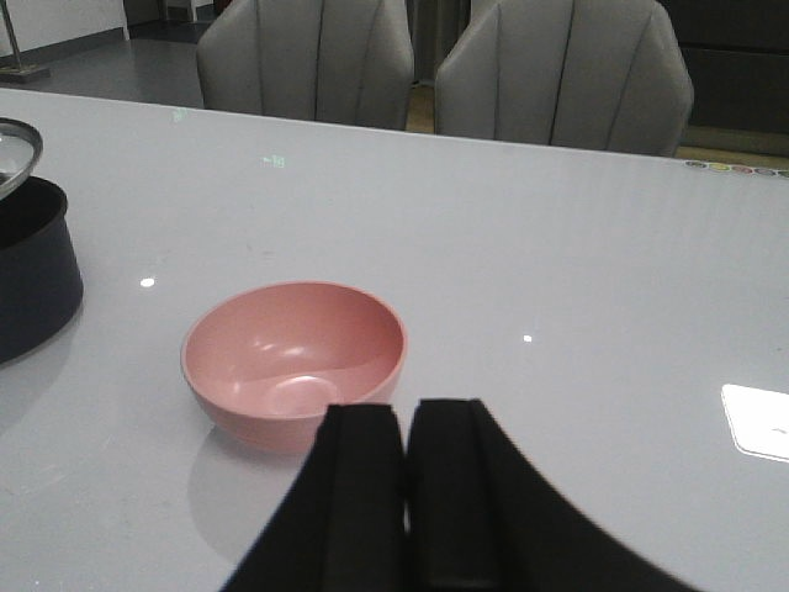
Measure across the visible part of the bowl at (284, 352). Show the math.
Physical span ≈ 13.3 cm
Edges: (205, 411), (384, 304)
Span in the image = √((384 - 205)² + (411 - 304)²) = 209 px
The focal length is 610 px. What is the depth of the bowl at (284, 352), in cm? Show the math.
Distance = focal length · physical span / span in the image = 610 · 13.3 / 209 = 38.8 cm
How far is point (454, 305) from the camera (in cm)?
51.0
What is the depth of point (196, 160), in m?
0.767
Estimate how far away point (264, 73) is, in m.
1.346
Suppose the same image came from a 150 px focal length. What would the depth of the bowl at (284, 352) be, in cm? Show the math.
Distance = focal length · physical span / span in the image = 150 · 13.3 / 209 = 9.5 cm
